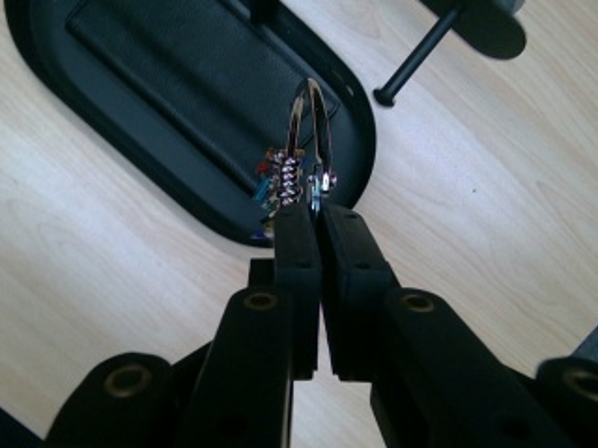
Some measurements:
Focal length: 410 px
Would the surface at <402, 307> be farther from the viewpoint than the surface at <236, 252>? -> no
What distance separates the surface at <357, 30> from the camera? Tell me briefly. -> About 312mm.
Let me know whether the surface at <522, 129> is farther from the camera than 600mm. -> no
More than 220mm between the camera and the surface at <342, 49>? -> yes
